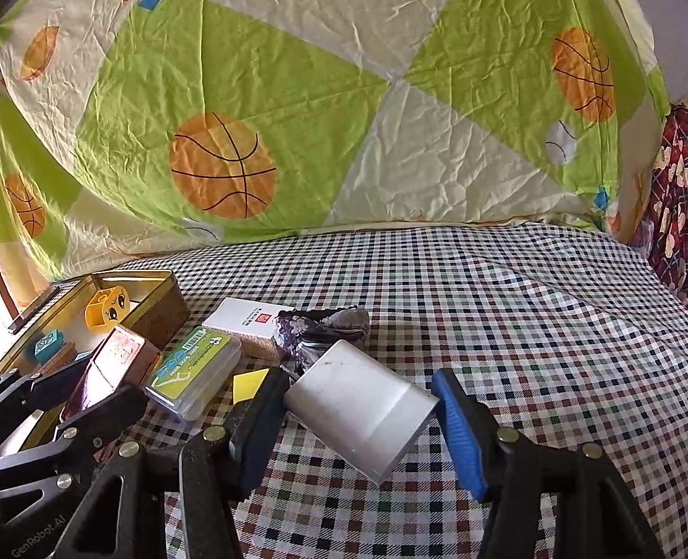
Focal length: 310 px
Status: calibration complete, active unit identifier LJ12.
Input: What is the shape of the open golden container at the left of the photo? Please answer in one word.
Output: Rectangular
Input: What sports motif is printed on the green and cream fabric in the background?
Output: The fabric is printed with orange basketballs.
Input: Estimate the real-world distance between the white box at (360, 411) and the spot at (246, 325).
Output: Roughly 160 mm.
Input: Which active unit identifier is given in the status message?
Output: The active unit identifier is LJ12.
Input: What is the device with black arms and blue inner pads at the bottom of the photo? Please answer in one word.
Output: Gripper
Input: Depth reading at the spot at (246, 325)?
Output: Its depth is about 233 mm.
